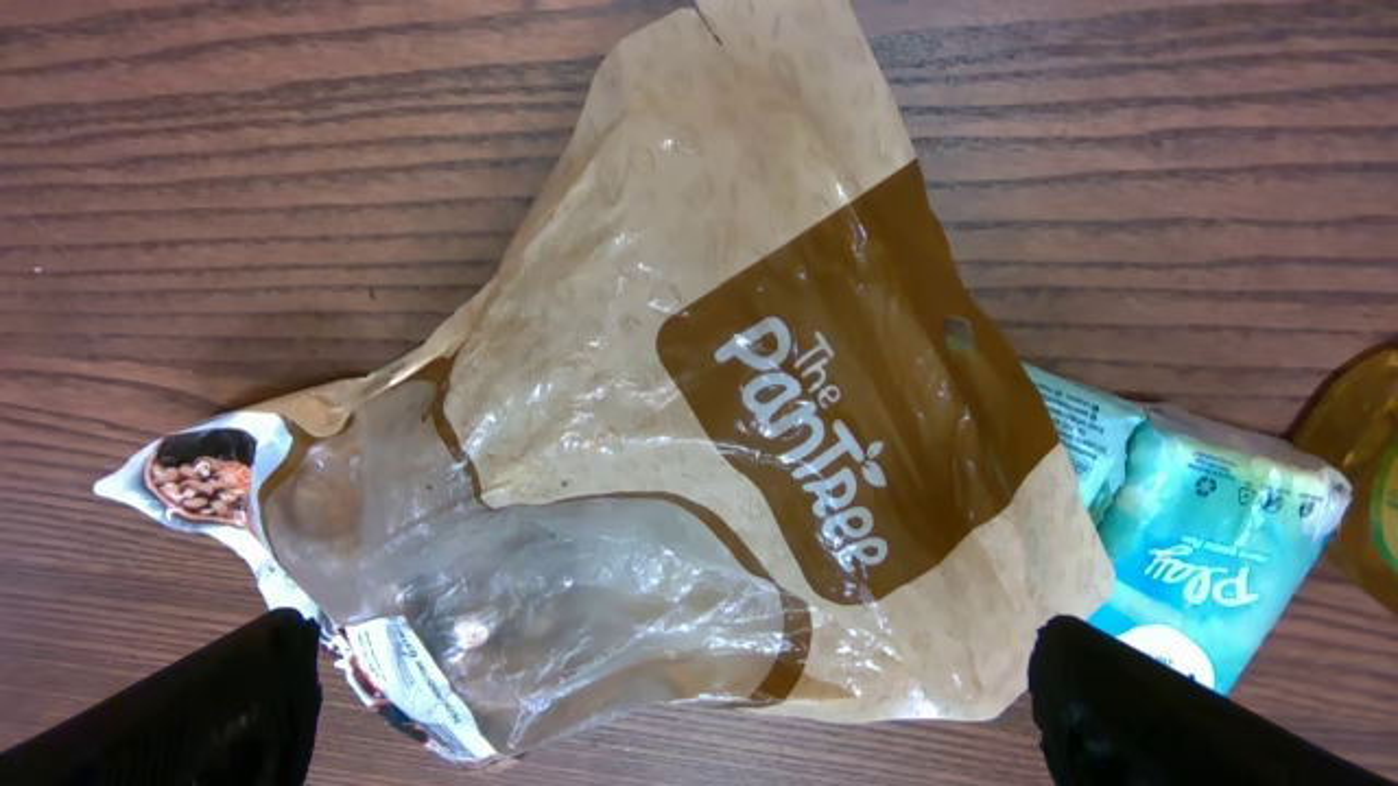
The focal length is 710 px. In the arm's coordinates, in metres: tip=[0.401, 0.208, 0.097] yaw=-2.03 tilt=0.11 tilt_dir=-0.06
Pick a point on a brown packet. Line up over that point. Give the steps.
Brown packet: at (695, 487)
Spot straight below the gripper: (703, 492)
Offset right in the image ≈ -0.001 m
Offset up in the image ≈ 0.000 m
Image right, in the arm's axes = (cos(yaw), sin(yaw)) = (cos(-2.03), sin(-2.03)) = (-0.443, -0.896)
Image up, in the arm's axes = (-sin(yaw), cos(yaw)) = (0.896, -0.443)
Move = offset right × image right + offset up × image up = -0.001 × (-0.443, -0.896) + 0.000 × (0.896, -0.443) = (0.000, 0.001) m
Goal = tip + move = (0.401, 0.208) + (0.000, 0.001) = (0.401, 0.209) m
Length of the move = √(0.000² + 0.001²) = 0.001 m
Already lined up (within 0.02 m)? 0.001 < 0.02, so yes
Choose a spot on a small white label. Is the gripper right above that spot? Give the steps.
Small white label: at (396, 662)
Spot straight below the gripper: (703, 492)
Offset right in the image ≈ -0.081 m
Offset up in the image ≈ -0.066 m
Image right, in the arm's axes = (cos(yaw), sin(yaw)) = (cos(-2.03), sin(-2.03)) = (-0.443, -0.896)
Image up, in the arm's axes = (-sin(yaw), cos(yaw)) = (0.896, -0.443)
Move = offset right × image right + offset up × image up = -0.081 × (-0.443, -0.896) + (-0.066) × (0.896, -0.443) = (-0.023, 0.102) m
Goal = tip + move = (0.401, 0.208) + (-0.023, 0.102) = (0.378, 0.310) m
Length of the move = √((-0.023)² + 0.102²) = 0.105 m
Lined up (within 0.02 m)? 0.105 ≥ 0.02, so no
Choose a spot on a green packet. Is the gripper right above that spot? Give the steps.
Green packet: at (1215, 505)
Spot straight below the gripper: (703, 492)
Offset right in the image ≈ 0.117 m
Offset up in the image ≈ -0.013 m
Image right, in the arm's axes = (cos(yaw), sin(yaw)) = (cos(-2.03), sin(-2.03)) = (-0.443, -0.896)
Image up, in the arm's axes = (-sin(yaw), cos(yaw)) = (0.896, -0.443)
Move = offset right × image right + offset up × image up = 0.117 × (-0.443, -0.896) + (-0.013) × (0.896, -0.443) = (-0.063, -0.099) m
Goal = tip + move = (0.401, 0.208) + (-0.063, -0.099) = (0.338, 0.109) m
Length of the move = √((-0.063)² + (-0.099)²) = 0.117 m
Lined up (within 0.02 m)? 0.117 ≥ 0.02, so no
